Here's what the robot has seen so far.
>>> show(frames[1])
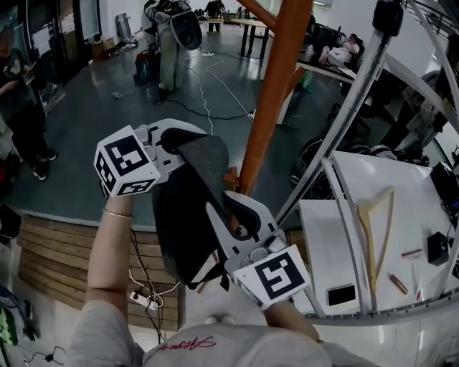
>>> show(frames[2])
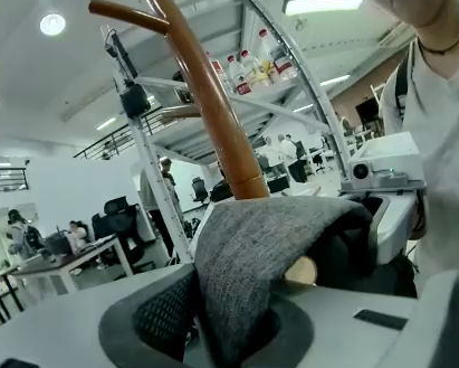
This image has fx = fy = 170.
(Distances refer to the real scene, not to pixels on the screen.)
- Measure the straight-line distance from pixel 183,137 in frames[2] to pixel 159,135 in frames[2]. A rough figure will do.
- Best guess: 17 centimetres.
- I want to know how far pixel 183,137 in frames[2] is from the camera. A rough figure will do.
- The depth is 66 centimetres.
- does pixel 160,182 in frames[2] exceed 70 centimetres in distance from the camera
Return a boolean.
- false
